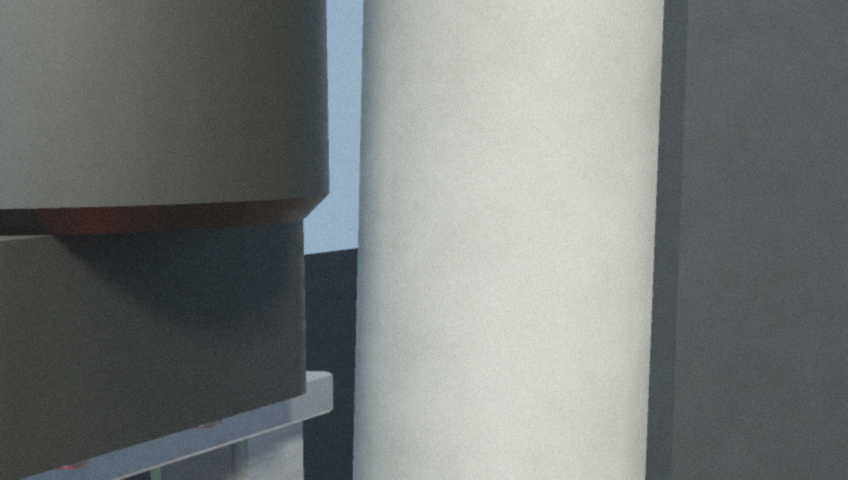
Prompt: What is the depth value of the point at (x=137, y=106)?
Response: 23.9 cm.

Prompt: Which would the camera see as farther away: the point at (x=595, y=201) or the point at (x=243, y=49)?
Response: The point at (x=595, y=201) lies farther out.

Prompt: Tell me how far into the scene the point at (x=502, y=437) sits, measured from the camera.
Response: About 55.5 cm from the camera.

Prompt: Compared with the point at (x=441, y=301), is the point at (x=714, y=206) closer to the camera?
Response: no

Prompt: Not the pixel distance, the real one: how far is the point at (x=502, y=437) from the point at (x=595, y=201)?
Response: It comes to 6.3 cm.

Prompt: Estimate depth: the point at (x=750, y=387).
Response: 219.8 cm from the camera.

